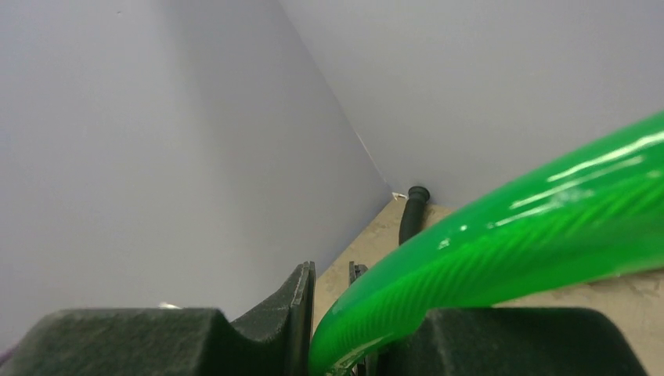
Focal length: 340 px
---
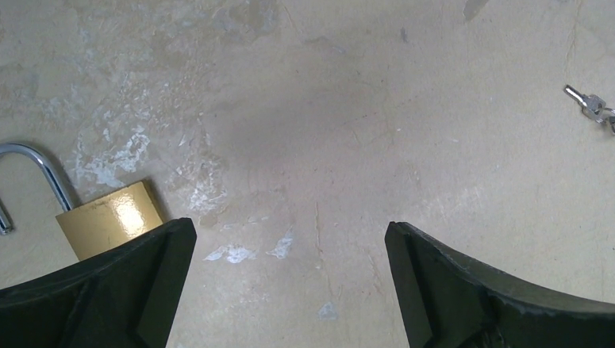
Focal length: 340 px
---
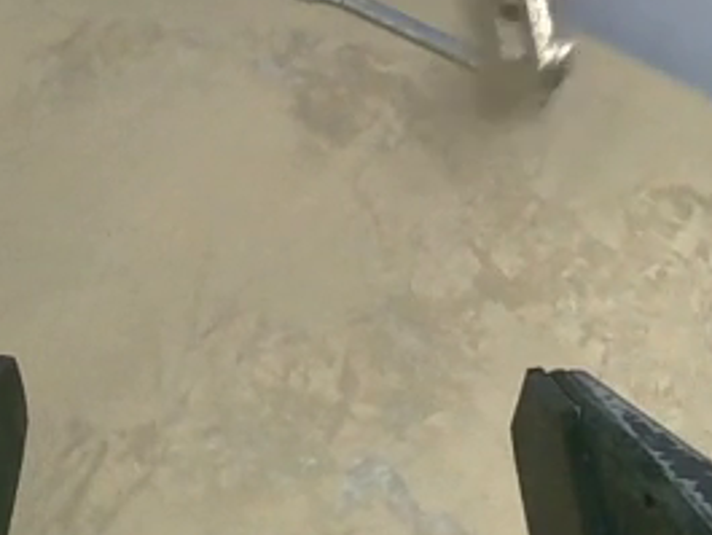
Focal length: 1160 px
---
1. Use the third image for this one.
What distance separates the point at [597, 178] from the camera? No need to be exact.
about 63 centimeters
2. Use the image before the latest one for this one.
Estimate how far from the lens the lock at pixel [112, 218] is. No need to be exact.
about 24 centimeters
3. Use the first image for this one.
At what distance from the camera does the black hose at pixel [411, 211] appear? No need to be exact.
about 81 centimeters
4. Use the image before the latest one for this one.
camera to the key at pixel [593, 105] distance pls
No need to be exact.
about 30 centimeters
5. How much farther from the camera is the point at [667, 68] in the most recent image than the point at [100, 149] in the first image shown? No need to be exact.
13 centimeters
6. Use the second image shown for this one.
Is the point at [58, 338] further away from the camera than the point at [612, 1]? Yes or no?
no
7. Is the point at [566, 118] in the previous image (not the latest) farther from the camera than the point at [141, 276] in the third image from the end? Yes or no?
no
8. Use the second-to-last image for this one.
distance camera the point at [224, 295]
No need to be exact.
about 28 centimeters
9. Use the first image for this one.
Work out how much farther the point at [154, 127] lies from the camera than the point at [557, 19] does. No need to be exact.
about 27 centimeters
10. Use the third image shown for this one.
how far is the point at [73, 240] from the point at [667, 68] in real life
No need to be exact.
about 41 centimeters
